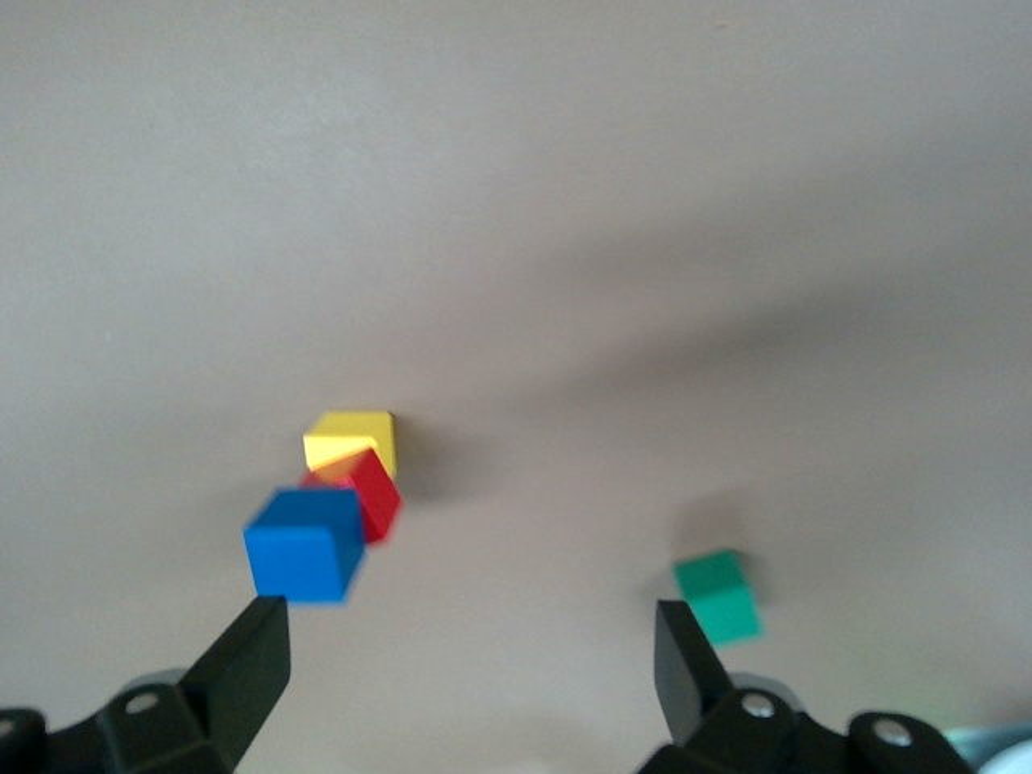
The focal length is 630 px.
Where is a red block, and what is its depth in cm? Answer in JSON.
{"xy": [360, 471], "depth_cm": 39.3}
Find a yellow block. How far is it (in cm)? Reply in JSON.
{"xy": [342, 434], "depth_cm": 42.5}
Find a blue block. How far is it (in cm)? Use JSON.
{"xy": [307, 540], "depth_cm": 33.8}
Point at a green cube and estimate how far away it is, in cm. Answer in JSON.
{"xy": [715, 587], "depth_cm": 46.9}
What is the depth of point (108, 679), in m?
0.56
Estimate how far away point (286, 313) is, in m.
0.44
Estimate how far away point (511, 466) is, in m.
0.48
